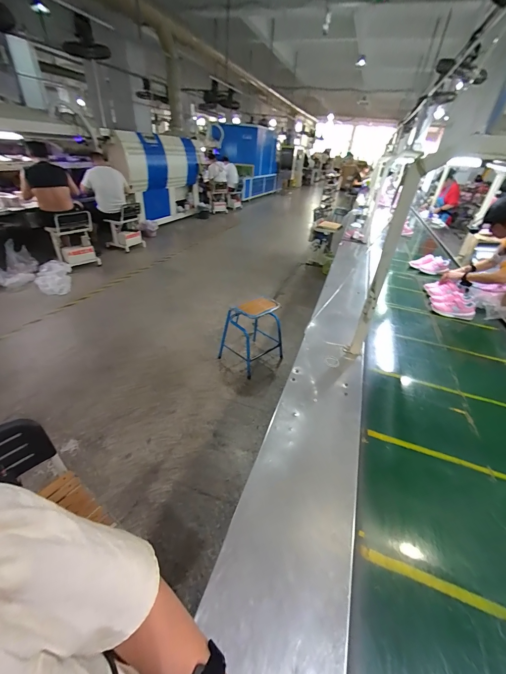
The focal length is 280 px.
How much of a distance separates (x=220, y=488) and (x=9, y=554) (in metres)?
1.34

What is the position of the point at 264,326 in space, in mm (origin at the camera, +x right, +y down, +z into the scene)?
(97, -93, 2446)

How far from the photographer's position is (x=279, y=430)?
848mm

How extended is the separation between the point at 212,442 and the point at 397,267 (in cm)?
178.9

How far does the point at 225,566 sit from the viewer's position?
563 mm

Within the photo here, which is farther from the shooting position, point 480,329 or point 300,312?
point 300,312

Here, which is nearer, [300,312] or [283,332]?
[283,332]

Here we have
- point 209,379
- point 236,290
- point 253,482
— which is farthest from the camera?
point 236,290

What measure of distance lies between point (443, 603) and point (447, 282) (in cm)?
160.2

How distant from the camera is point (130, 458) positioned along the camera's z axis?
1.40 m

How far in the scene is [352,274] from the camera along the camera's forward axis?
83.74 inches

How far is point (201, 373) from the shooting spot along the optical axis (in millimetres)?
1929

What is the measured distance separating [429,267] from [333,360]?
1387mm

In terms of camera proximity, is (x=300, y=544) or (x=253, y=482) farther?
(x=253, y=482)

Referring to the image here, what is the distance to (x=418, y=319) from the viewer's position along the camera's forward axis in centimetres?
147.0

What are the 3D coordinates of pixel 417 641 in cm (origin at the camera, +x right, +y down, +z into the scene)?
(29.8, 55.3, 50.9)

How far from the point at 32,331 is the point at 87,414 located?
1058 millimetres

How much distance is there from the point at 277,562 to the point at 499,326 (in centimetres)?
158.4

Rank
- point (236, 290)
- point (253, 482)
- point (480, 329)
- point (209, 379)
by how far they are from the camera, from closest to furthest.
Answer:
point (253, 482) < point (480, 329) < point (209, 379) < point (236, 290)

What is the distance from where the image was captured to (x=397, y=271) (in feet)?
6.82

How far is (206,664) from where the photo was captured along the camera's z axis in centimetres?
28.1

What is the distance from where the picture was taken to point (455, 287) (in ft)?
5.32

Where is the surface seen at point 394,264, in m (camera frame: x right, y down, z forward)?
(1.071, -0.554, 2.121)
